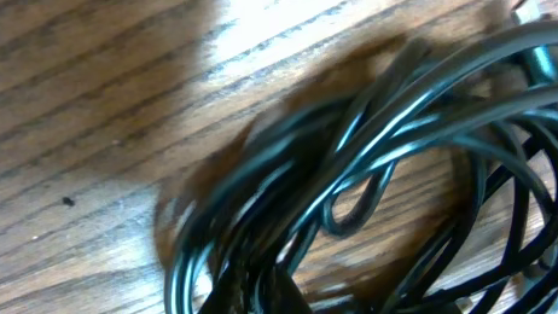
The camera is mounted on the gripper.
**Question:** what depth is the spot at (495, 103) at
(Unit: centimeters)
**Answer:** ~9.8 cm

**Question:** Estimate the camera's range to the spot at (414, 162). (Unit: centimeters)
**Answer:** ~12.1 cm

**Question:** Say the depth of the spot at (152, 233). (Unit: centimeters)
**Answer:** ~10.4 cm

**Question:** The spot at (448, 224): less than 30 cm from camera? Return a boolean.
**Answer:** true

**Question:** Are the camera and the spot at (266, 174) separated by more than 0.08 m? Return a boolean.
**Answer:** true

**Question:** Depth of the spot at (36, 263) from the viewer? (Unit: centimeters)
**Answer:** ~9.8 cm

